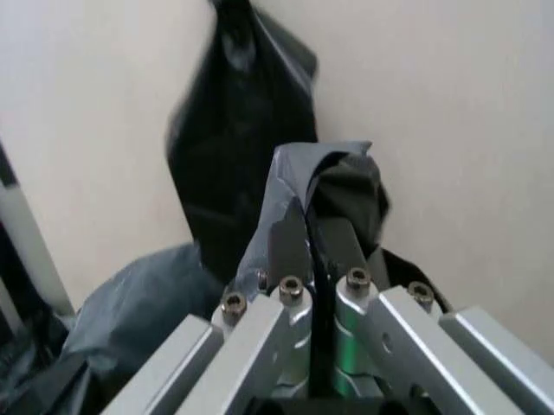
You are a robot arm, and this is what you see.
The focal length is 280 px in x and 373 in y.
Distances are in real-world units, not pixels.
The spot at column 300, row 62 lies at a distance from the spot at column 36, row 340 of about 1143 millimeters.
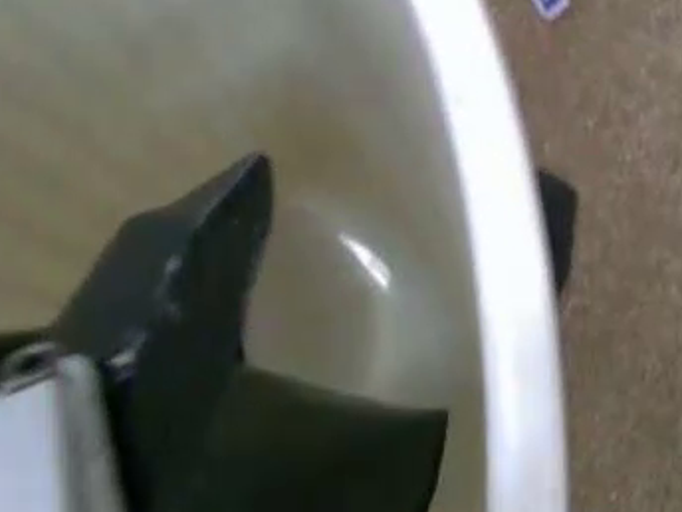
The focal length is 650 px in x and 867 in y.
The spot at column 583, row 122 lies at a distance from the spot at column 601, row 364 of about 103 millimeters.
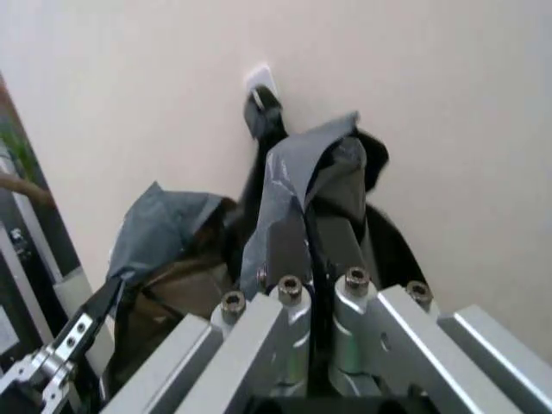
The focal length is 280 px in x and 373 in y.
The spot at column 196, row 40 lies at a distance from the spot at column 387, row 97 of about 344 millimeters.
